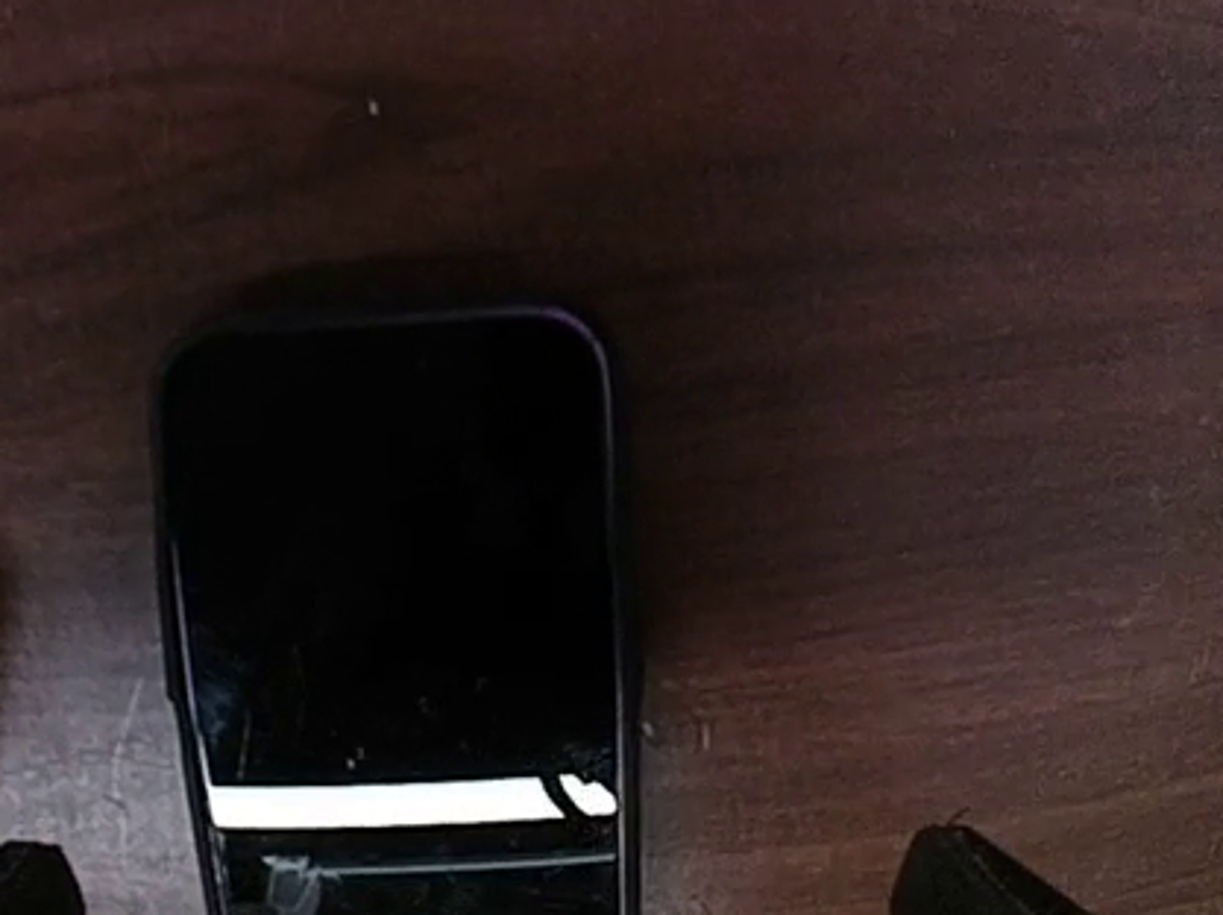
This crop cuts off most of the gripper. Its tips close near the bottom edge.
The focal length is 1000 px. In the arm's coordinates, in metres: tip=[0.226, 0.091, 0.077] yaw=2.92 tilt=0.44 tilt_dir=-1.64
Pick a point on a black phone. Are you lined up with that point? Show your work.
Black phone: at (403, 670)
Going straight down, the gripper lands at: (514, 732)
Gap right in the picture ≈ -0.018 m
Gap up in the picture ≈ 0.010 m
Picture right, in the arm's axes = (cos(yaw), sin(yaw)) = (cos(2.92), sin(2.92)) = (-0.976, 0.220)
Picture up, in the arm's axes = (-sin(yaw), cos(yaw)) = (-0.220, -0.976)
Move = gap right * picture right + gap up * picture up = -0.018 * (-0.976, 0.220) + 0.010 * (-0.220, -0.976) = (0.015, -0.014) m
New position = tip + move = (0.226, 0.091) + (0.015, -0.014) = (0.241, 0.077) m
Distance to move = sqrt(0.015^2 + (-0.014)^2) = 0.021 m
Lined up (within 0.02 m)? 0.021 >= 0.02, so no
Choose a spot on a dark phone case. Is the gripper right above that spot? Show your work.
Dark phone case: at (244, 324)
Going straight down, the gripper lands at: (514, 732)
Gap right in the picture ≈ -0.041 m
Gap up in the picture ≈ 0.065 m
Picture right, in the arm's axes = (cos(yaw), sin(yaw)) = (cos(2.92), sin(2.92)) = (-0.976, 0.220)
Picture up, in the arm's axes = (-sin(yaw), cos(yaw)) = (-0.220, -0.976)
Move = gap right * picture right + gap up * picture up = -0.041 * (-0.976, 0.220) + 0.065 * (-0.220, -0.976) = (0.026, -0.072) m
New position = tip + move = (0.226, 0.091) + (0.026, -0.072) = (0.252, 0.019) m
Distance to move = sqrt(0.026^2 + (-0.072)^2) = 0.077 m
Lined up (within 0.02 m)? 0.077 >= 0.02, so no
